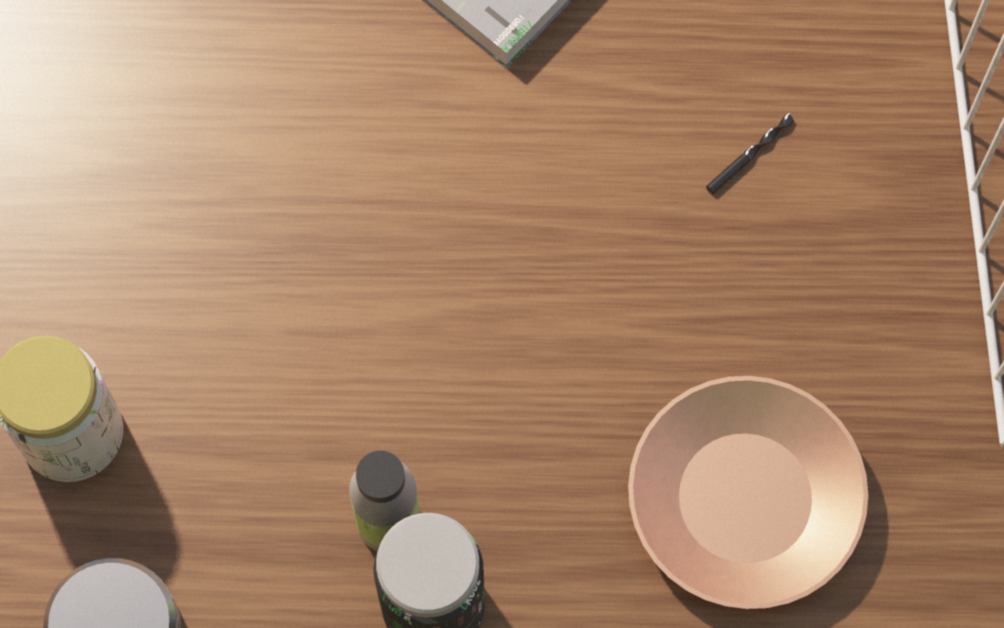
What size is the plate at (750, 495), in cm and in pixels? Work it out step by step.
True span: about 15.5 cm
Endpoints: (663, 408), (832, 576)
Span in pixels = sqrt((832 - 663)^2 + (576 - 408)^2) = 238 px
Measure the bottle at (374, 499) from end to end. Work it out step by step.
True span: about 4.7 cm
Endpoints: (355, 517), (409, 469)
Span in pixels = sqrt((409 - 355)^2 + (517 - 469)^2) = 72 px
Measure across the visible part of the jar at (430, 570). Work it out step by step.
True span: about 6.6 cm
Endpoints: (373, 570), (483, 570)
Span in pixels = 483 - 373 = 110 px
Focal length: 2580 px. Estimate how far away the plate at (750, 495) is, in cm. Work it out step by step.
Depth = focal length * true span / span in pixels = 2580 * 15.5 / 238 = 168.0 cm
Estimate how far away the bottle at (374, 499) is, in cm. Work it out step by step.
Depth = focal length * true span / span in pixels = 2580 * 4.7 / 72 = 168.4 cm
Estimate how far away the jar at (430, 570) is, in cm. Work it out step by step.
Depth = focal length * true span / span in pixels = 2580 * 6.6 / 110 = 154.8 cm
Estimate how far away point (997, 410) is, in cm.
171.6
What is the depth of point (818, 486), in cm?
170.0
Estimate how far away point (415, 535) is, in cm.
156.7
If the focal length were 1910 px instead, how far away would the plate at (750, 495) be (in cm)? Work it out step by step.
Depth = focal length * true span / span in pixels = 1910 * 15.5 / 238 = 124.4 cm
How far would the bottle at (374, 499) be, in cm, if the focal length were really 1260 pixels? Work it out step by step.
Depth = focal length * true span / span in pixels = 1260 * 4.7 / 72 = 82.2 cm
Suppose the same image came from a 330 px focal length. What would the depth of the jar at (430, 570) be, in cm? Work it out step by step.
Depth = focal length * true span / span in pixels = 330 * 6.6 / 110 = 19.8 cm
